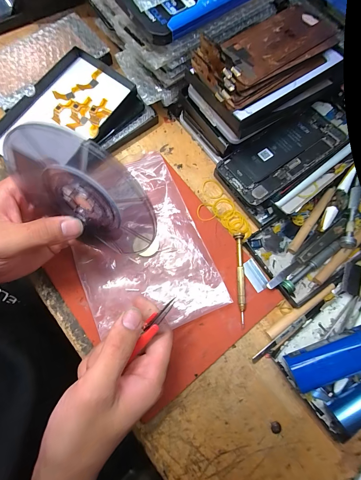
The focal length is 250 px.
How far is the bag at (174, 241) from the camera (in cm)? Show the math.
Edges: (126, 165), (201, 316)
Physical size across the view ~ 20.1 cm
Apparent size = sqrt((201 - 126)**2 + (316 - 165)**2) = 169 px
Distance = focal length * physical size / apparent size = 250 * 20.1 / 169 = 29.7 cm
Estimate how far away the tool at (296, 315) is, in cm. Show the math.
Edges: (268, 335), (333, 284)
Physical size across the view ~ 9.6 cm
Apparent size = sqrt((333 - 268)**2 + (335 - 284)**2) = 83 px
Distance = focal length * physical size / apparent size = 250 * 9.6 / 83 = 28.9 cm
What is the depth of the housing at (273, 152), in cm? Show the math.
Edges: (231, 191), (327, 121)
Physical size across the view ~ 14.9 cm
Apparent size = sqrt((327 - 231)**2 + (191 - 121)**2) = 119 px
Distance = focal length * physical size / apparent size = 250 * 14.9 / 119 = 31.3 cm
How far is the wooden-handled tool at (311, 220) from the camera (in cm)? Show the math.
Edges: (334, 186), (290, 252)
Physical size across the view ~ 9.9 cm
Apparent size = sqrt((334 - 290)**2 + (252 - 186)**2) = 79 px
Distance = focal length * physical size / apparent size = 250 * 9.9 / 79 = 31.3 cm
